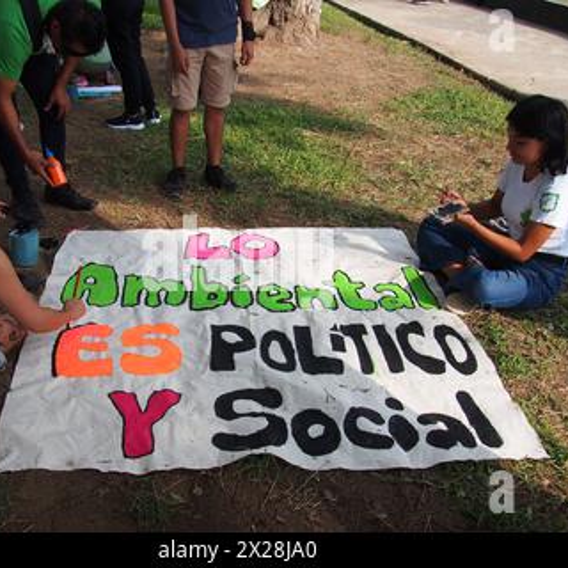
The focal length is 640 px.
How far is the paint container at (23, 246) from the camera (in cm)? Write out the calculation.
Edge pixels: (25, 230), (25, 268)
True span ≈ 17.6 cm
Span in the image = 268 - 230 = 38 px
Distance = focal length · true span / span in the image = 640 · 17.6 / 38 = 296.4 cm
